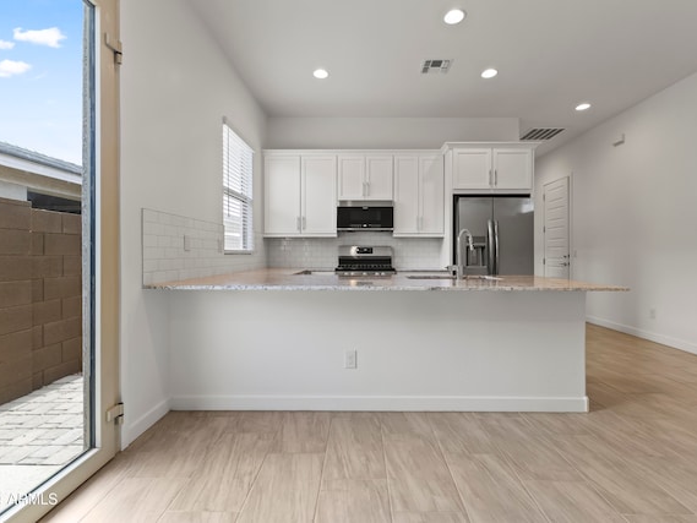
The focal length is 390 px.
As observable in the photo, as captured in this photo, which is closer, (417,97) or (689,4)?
(689,4)

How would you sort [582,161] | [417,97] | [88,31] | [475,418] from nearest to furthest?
[88,31], [475,418], [417,97], [582,161]

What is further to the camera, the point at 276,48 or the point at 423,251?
the point at 423,251

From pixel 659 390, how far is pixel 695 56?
10.00 ft

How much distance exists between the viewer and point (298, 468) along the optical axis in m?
1.90

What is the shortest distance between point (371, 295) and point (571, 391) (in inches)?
57.2

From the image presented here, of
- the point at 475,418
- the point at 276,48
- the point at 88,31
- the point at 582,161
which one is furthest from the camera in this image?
the point at 582,161

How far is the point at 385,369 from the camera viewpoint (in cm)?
260

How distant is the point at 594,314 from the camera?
5.70 metres

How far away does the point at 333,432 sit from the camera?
2270 millimetres

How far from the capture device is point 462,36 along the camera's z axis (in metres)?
3.14

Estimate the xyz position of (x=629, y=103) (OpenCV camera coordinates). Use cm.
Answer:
(340, -191, 465)

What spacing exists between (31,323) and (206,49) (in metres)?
2.35

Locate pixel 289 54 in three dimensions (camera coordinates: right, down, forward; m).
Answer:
(-0.51, -1.82, 3.47)

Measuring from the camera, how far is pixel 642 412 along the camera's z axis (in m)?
2.50

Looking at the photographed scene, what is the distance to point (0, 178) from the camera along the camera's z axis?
155cm

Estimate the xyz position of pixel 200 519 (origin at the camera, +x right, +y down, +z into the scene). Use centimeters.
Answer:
(-57, 100, 154)

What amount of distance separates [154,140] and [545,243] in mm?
6560

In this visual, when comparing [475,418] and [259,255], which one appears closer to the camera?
[475,418]

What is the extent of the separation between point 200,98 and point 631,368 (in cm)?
431

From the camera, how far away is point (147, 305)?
2.36 metres

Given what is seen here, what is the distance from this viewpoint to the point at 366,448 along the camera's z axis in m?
2.07

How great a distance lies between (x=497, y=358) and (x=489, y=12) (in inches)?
97.0
